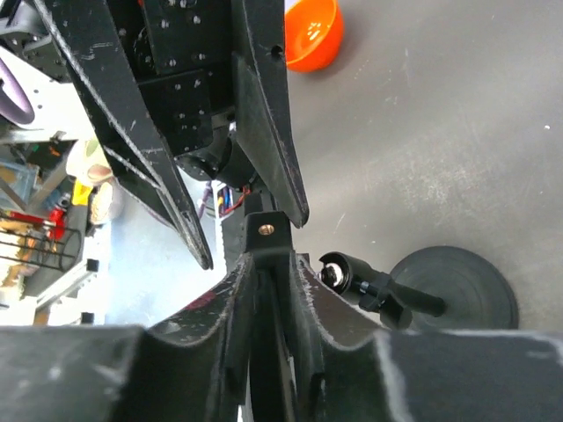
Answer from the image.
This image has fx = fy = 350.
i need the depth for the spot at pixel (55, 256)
126.7 inches
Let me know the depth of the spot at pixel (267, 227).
6.6 inches
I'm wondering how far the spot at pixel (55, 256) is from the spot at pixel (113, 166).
145.1 inches
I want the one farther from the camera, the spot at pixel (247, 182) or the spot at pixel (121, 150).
the spot at pixel (247, 182)
